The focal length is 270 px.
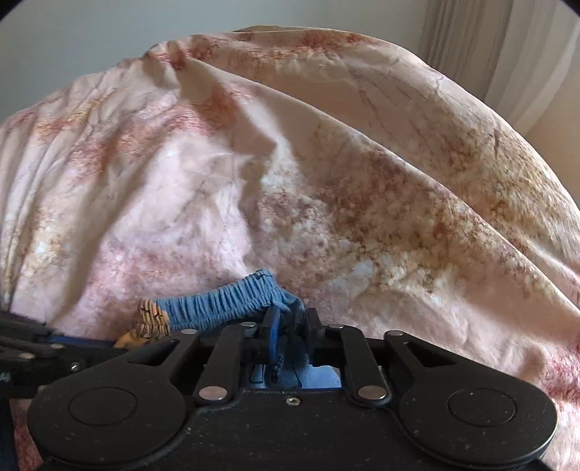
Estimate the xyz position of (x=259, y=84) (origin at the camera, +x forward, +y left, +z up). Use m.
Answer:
(0.318, 0.047, 0.223)

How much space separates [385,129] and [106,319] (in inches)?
12.07

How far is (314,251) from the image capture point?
202mm

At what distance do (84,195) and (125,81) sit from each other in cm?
33.3

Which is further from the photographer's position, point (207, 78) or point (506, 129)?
point (207, 78)

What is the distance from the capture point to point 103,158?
265mm

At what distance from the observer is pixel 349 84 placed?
0.274 m

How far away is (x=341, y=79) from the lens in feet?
0.920

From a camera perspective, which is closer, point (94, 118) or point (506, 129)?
point (506, 129)

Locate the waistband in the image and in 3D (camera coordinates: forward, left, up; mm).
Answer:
[221,304], at (148, 41, -31)

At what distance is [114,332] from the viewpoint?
0.544 ft

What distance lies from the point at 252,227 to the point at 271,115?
6.01 inches

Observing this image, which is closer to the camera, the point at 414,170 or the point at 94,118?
the point at 414,170

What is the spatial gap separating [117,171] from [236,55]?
0.301 metres

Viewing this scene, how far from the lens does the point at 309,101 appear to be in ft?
0.952

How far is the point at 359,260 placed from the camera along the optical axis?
0.192m

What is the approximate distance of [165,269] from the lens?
19.3 cm

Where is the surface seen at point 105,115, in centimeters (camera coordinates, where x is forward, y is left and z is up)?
(31.9, 30.1, 21.5)
